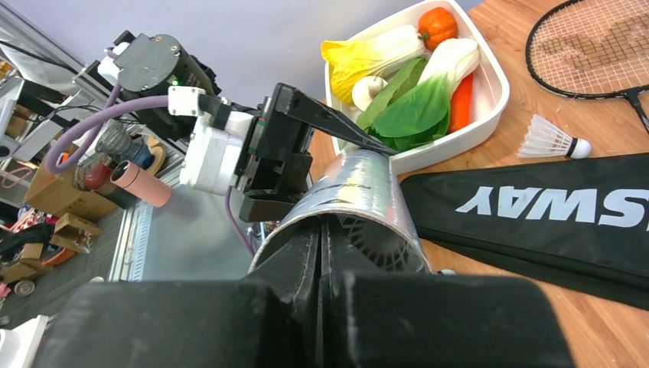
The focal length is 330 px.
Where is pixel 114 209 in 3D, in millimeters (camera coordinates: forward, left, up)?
(2737, 1737, -231)

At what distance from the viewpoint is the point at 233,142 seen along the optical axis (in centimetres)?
21.3

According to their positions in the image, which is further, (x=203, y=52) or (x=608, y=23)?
(x=203, y=52)

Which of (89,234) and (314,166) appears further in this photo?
(89,234)

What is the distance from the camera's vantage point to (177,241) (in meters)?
0.761

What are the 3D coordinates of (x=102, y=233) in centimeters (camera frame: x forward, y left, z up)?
(263.5, 176.7, -41.5)

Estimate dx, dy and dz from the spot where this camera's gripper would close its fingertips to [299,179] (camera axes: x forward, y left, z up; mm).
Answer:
(175, 15, 20)

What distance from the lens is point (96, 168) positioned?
35.38 inches

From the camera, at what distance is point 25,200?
2.482 m

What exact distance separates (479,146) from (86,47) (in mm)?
751

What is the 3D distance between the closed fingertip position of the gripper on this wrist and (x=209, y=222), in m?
0.643

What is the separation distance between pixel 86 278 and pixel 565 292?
2.926 m

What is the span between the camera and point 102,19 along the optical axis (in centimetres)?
61.1

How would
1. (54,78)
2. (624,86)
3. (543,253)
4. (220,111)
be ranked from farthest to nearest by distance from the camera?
(54,78) → (624,86) → (543,253) → (220,111)

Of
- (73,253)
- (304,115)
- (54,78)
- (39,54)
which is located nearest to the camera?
(304,115)

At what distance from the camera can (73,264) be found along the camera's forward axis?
102.38 inches

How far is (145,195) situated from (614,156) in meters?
0.919

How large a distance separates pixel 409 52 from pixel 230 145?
0.534 metres

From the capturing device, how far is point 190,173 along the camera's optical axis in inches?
8.20

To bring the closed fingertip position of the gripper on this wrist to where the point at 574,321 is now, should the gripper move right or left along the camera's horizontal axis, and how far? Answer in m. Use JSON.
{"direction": "right", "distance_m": 0.030}

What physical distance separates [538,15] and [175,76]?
25.47 inches

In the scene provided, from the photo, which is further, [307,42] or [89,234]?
[89,234]

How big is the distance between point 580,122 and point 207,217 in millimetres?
713

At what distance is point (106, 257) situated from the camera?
7.919 ft

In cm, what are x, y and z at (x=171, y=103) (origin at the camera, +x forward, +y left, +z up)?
(20.8, 9.5, 5.0)

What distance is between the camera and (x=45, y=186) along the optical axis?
2447 mm

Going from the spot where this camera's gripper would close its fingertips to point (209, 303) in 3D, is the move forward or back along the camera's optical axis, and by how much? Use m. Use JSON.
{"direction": "back", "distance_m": 0.115}
